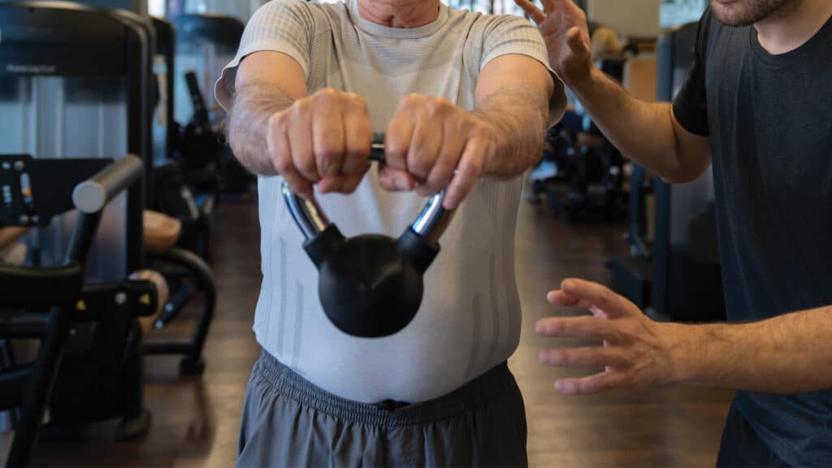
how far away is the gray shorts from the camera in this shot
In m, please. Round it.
approximately 1.7 m

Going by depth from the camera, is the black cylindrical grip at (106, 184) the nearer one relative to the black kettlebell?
no

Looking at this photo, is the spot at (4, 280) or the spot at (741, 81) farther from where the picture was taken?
the spot at (4, 280)

